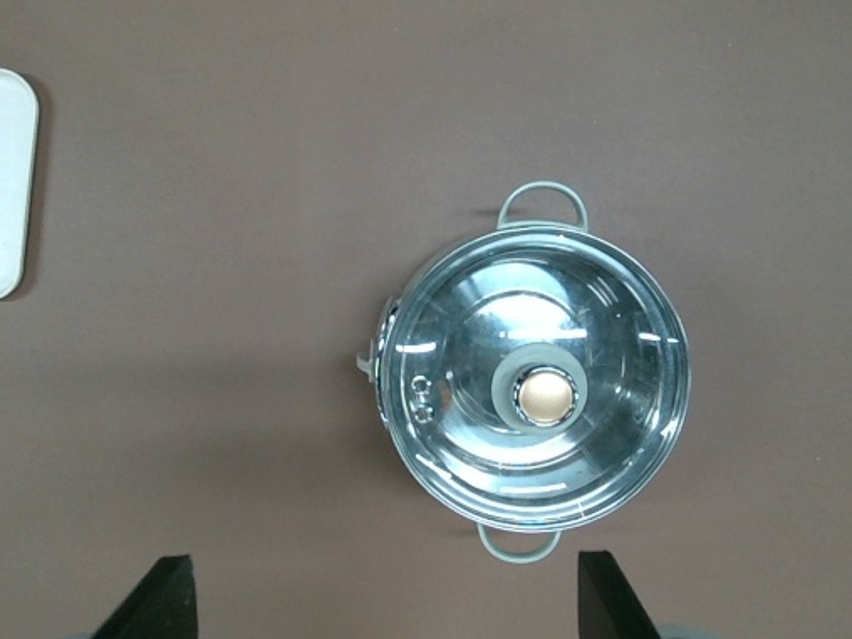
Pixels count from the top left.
Question: With the gripper opened to 0.41 meters, will the pot near 524,366 fit between the fingers? Return JSON.
Answer: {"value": true}

